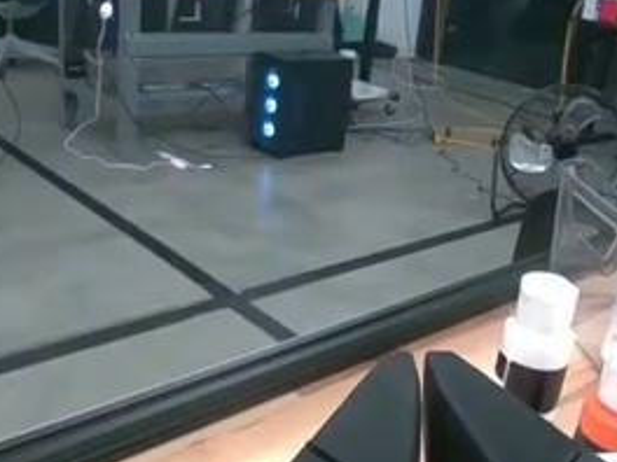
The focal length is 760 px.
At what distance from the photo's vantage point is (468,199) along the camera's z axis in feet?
11.39

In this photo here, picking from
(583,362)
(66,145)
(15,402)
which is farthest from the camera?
(66,145)

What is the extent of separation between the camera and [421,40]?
17.993 ft

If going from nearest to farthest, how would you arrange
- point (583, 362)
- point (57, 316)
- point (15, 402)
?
point (583, 362), point (15, 402), point (57, 316)

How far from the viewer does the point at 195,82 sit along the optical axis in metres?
3.75

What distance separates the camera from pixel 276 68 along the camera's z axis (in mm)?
3609

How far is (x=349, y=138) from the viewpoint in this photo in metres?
4.20

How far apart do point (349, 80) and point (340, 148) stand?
356mm

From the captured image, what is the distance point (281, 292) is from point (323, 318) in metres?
0.20

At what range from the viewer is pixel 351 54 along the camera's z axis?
3.88 m

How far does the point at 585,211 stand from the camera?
1.672 ft

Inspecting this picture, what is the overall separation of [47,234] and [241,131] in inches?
63.66

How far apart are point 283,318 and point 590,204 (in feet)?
5.96

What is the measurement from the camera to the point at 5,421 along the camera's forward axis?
1.73 m

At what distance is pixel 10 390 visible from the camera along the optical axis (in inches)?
72.20

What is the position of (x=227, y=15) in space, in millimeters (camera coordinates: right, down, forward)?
(-378, -1031, 3668)

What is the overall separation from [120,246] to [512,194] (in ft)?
6.02

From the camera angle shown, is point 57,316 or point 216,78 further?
point 216,78

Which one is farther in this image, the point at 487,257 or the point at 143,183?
the point at 143,183

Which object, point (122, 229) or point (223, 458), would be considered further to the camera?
point (122, 229)

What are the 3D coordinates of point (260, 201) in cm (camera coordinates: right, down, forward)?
(-19.2, -12.0, 316.5)

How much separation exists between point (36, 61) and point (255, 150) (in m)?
1.98

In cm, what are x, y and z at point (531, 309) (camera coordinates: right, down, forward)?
(10.5, 3.7, 34.6)
